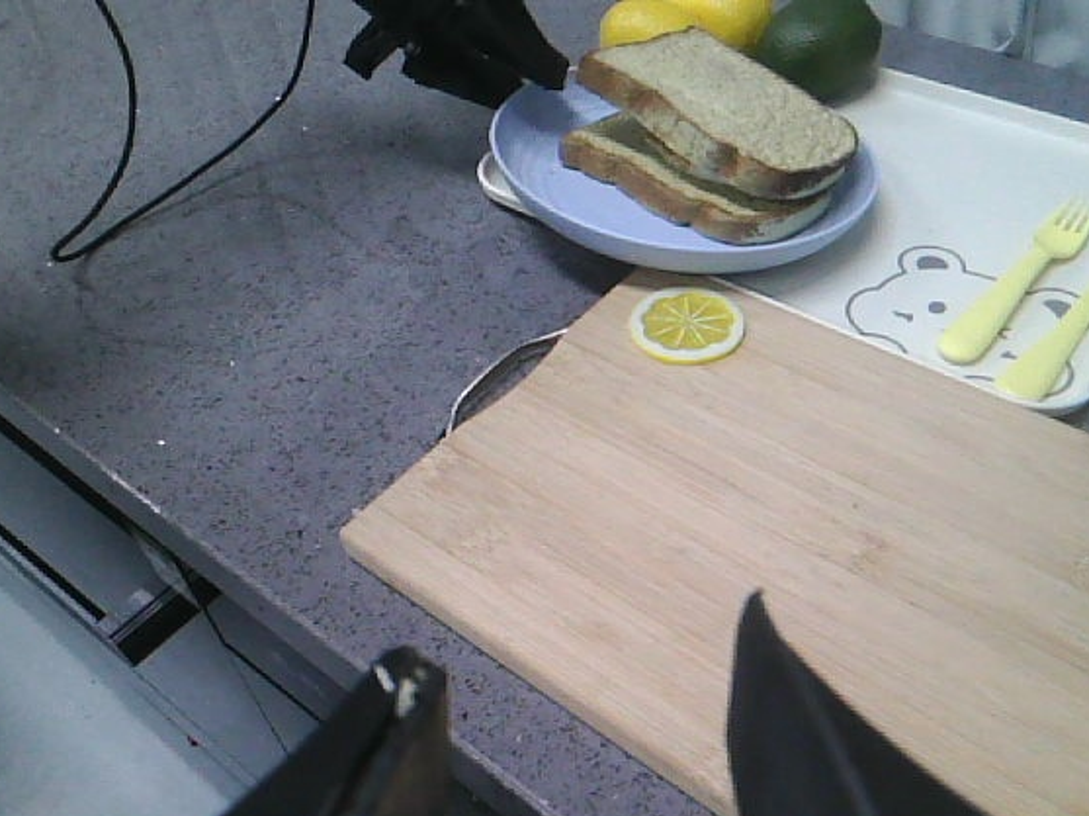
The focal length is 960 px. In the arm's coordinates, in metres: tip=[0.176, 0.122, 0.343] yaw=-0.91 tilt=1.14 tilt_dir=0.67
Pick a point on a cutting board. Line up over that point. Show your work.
Cutting board: pixel (970, 562)
Where the gripper would land: below the picture
Offset right in the picture ≈ 0.152 m
Offset up in the picture ≈ 0.179 m
Picture right, in the arm's axes = (cos(yaw), sin(yaw)) = (cos(-0.91), sin(-0.91)) = (0.614, -0.790)
Picture up, in the arm's axes = (-sin(yaw), cos(yaw)) = (0.790, 0.614)
Move = offset right × picture right + offset up × picture up = 0.152 × (0.614, -0.790) + 0.179 × (0.790, 0.614) = (0.235, -0.010) m
Goal = tip + move = (0.176, 0.122) + (0.235, -0.010) = (0.411, 0.112) m
Distance to move = √(0.235² + (-0.010)²) = 0.235 m
Lined up already (within 0.02 m)? 0.235 ≥ 0.02, so no
